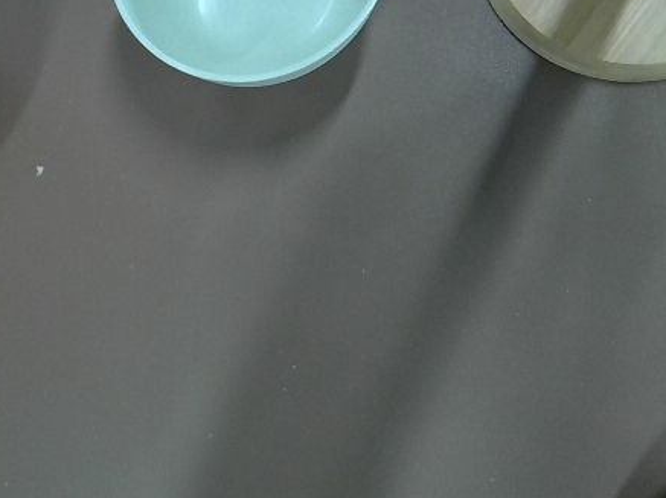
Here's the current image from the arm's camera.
How far off is pixel (253,54) from whoever took this picture?
A. 357mm B. 198mm

A

What distance separates pixel (601,398) from the camera?
A. 507mm B. 341mm C. 229mm

B

the depth at pixel (34,291)?
A. 161mm B. 243mm C. 367mm D. 554mm

C

Tell me the distance between the camera and pixel (653,249).
A. 344mm B. 210mm

A

distance from pixel (601,398) to pixel (631,469)?
A. 19mm B. 34mm

B

Estimate, in the real 3D scene, the distance from pixel (108,358) to pixel (653,249).
A. 177mm B. 273mm

B

What depth does the camera see pixel (477,93) at?
A. 212mm B. 357mm

B

Depth reading at pixel (108,358)?
A. 361mm B. 233mm

A

